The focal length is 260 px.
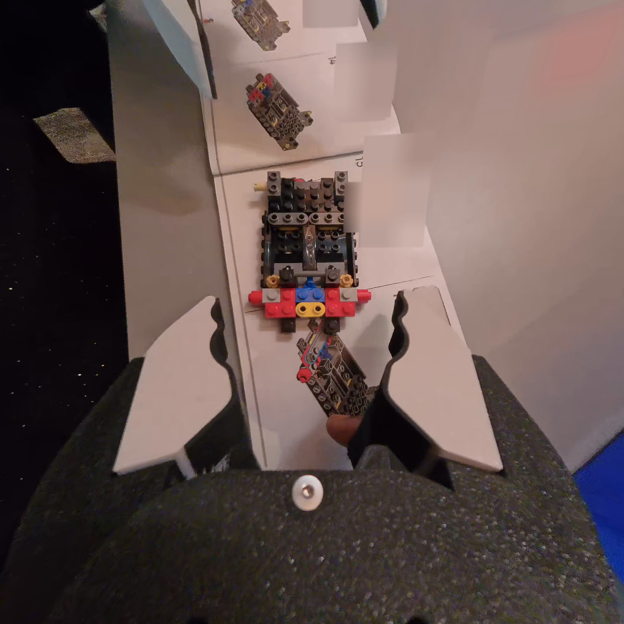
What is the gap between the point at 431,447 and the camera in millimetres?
61

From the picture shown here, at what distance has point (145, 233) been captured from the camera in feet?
0.547

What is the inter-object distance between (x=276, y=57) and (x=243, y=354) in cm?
22.0

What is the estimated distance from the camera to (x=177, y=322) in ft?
0.336

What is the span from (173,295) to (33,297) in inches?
3.37

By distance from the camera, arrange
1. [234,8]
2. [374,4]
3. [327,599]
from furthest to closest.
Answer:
[234,8]
[374,4]
[327,599]

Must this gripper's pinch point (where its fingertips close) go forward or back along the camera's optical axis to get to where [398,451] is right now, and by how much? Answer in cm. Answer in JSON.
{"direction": "back", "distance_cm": 7.3}

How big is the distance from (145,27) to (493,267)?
312 mm

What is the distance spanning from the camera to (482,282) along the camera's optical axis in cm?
16.0

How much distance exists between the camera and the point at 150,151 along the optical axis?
180 mm

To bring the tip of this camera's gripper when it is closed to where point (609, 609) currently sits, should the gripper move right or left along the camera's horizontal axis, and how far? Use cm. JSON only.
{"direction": "right", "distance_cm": 4.7}

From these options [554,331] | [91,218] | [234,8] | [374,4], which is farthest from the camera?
[234,8]

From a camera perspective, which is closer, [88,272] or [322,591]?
[322,591]

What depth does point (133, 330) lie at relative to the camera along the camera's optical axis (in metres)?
0.153

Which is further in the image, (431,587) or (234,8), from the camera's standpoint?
(234,8)

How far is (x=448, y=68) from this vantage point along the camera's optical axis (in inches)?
7.72

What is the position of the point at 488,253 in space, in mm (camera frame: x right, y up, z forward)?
(111, 36, 164)

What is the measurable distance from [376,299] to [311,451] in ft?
0.302

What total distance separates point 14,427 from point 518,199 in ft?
1.117

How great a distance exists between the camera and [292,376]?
5.75 inches

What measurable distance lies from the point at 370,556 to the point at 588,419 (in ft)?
0.574

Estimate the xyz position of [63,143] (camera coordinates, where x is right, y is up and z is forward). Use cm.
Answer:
(-93.4, 63.3, 98.6)

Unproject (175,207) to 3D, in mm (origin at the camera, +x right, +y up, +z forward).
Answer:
(-89, 68, 171)

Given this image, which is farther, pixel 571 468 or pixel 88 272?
pixel 88 272

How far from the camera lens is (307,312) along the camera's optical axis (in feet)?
0.463

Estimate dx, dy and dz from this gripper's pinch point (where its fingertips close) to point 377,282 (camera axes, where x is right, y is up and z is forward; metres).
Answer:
(0.041, 0.008, 0.015)

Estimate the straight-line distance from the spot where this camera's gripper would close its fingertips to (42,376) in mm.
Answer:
167
